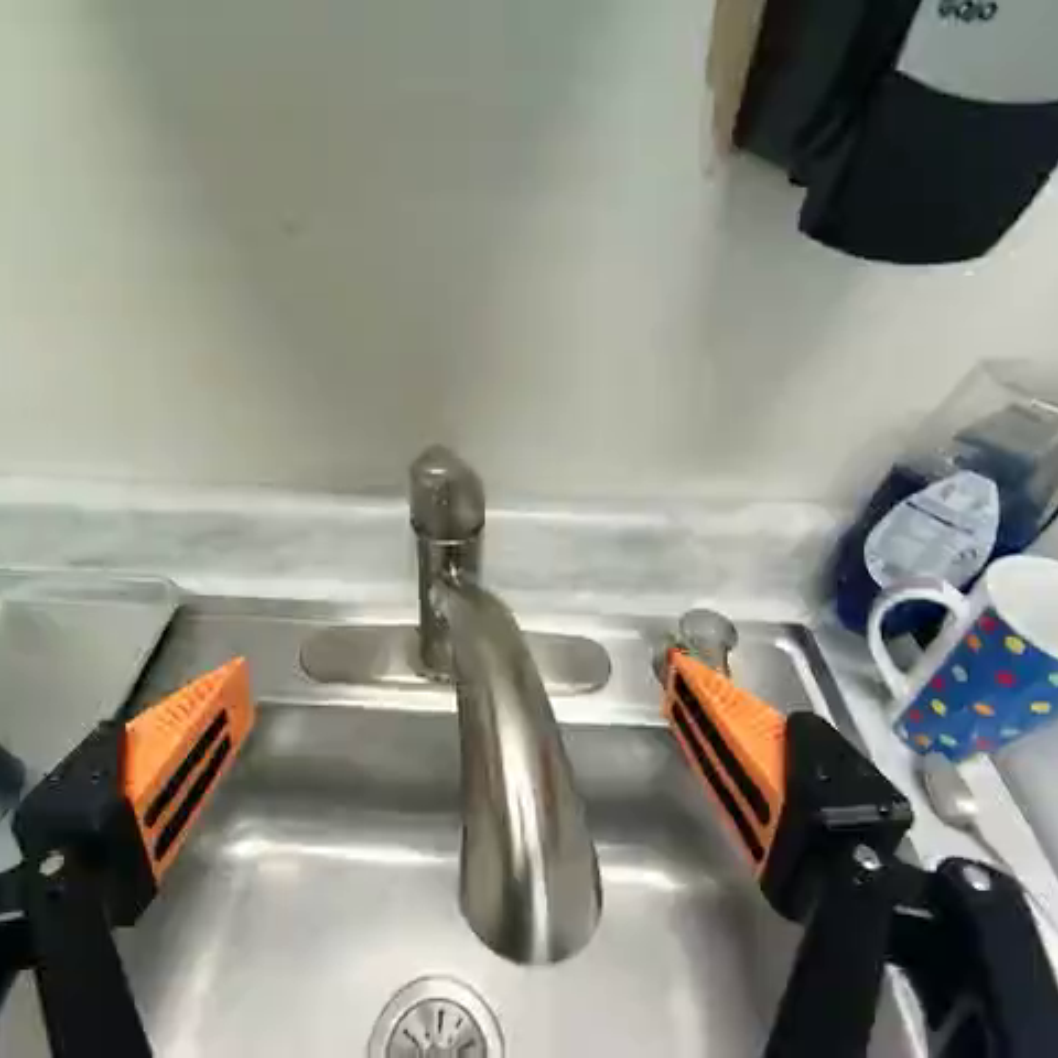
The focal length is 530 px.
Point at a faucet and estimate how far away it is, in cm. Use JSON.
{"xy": [514, 816], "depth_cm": 18.1}
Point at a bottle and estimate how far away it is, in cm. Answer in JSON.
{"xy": [942, 532], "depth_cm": 34.5}
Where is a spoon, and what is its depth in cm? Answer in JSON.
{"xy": [955, 794], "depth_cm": 34.7}
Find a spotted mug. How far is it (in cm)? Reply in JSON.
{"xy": [1008, 660], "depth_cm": 29.6}
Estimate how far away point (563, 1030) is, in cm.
43.5
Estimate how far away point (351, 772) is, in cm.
48.3
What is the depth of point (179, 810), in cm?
13.7
